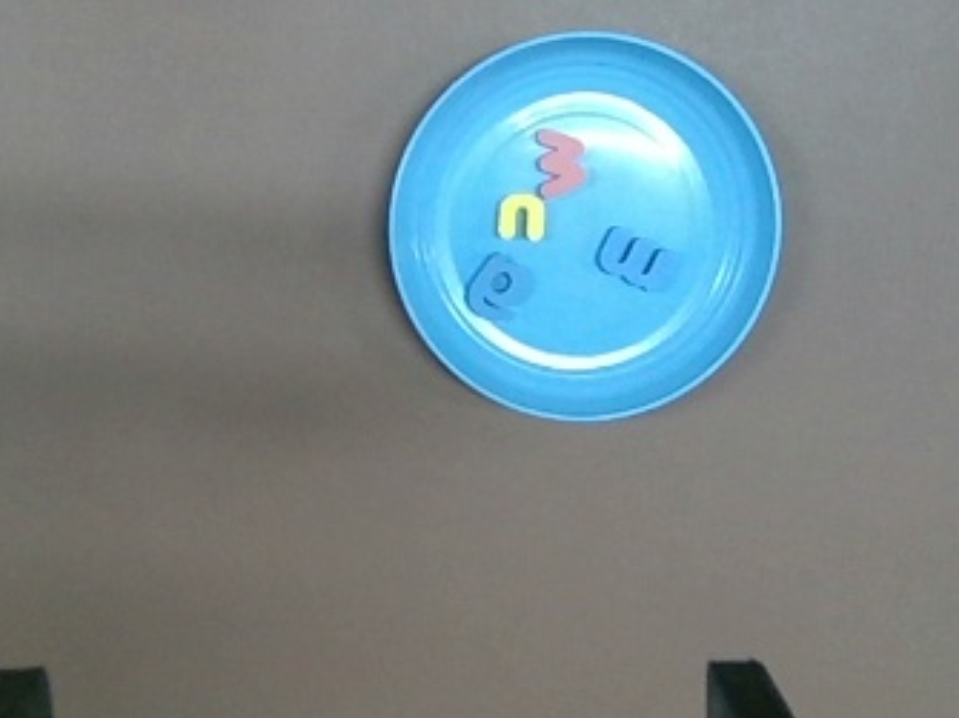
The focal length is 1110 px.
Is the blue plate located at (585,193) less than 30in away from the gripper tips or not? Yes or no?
Yes.
